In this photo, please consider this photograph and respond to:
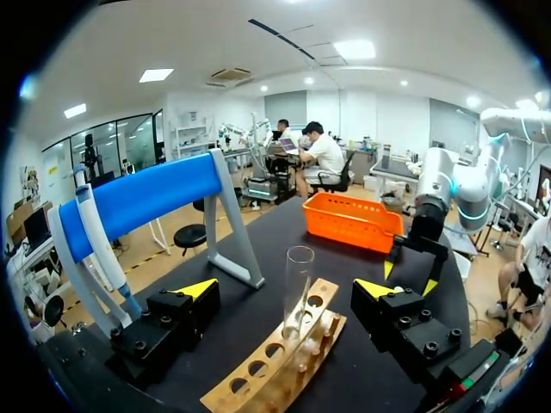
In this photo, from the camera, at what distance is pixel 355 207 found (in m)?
0.573

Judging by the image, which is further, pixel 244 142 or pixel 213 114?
pixel 213 114

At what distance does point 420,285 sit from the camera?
0.315 meters

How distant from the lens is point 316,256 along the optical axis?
447 millimetres

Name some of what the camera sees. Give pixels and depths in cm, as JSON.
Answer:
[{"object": "blue stand", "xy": [151, 200], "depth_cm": 19.6}]

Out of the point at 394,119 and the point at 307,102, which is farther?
the point at 307,102

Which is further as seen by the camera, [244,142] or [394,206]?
[244,142]

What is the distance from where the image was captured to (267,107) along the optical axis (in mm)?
5601

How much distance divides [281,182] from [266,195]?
29.9 centimetres

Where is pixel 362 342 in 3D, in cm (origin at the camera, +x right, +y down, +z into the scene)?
(13.1, 21.3, 22.9)

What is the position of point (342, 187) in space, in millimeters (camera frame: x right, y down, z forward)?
(730, -351, 2198)

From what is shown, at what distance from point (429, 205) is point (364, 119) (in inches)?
192.07

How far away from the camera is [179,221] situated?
7.611ft

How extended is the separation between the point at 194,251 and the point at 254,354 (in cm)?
178.1

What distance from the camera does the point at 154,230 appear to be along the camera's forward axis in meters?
2.106

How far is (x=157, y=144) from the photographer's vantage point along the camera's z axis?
14.260 feet

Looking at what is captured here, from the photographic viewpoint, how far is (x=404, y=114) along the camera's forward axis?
3.560 m

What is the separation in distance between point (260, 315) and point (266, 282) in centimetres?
8.6
